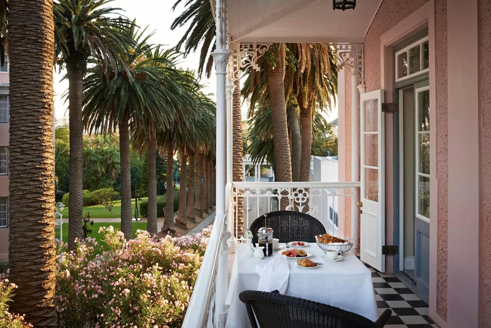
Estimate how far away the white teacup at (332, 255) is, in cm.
371.9
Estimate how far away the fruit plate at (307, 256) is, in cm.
389.8
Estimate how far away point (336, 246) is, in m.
3.871
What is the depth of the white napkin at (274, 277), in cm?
340.4
